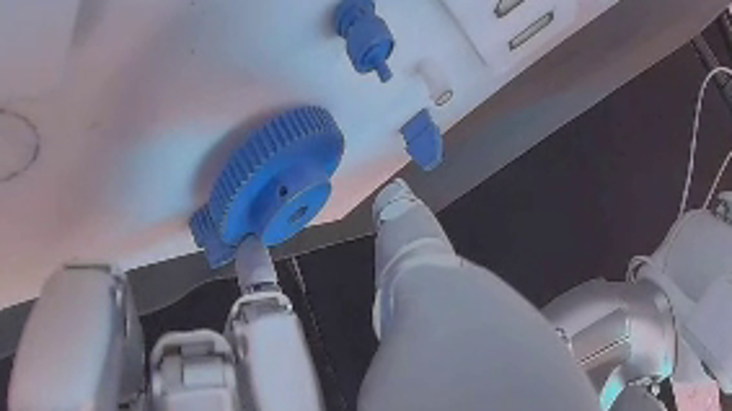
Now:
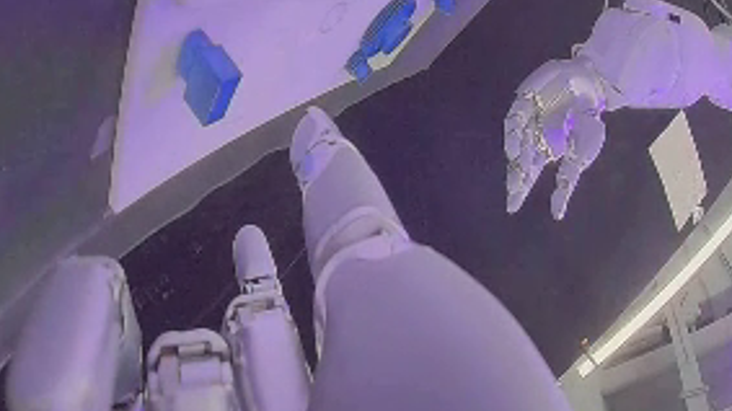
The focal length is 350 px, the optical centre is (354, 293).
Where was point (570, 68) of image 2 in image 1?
[630, 302]
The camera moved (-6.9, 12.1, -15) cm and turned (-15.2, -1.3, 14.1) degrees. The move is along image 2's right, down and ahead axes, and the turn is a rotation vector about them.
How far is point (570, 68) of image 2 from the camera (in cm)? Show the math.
Match in image 1: (630, 302)
Lens distortion: too large to triangulate
Estimated depth ≈ 32.1 cm
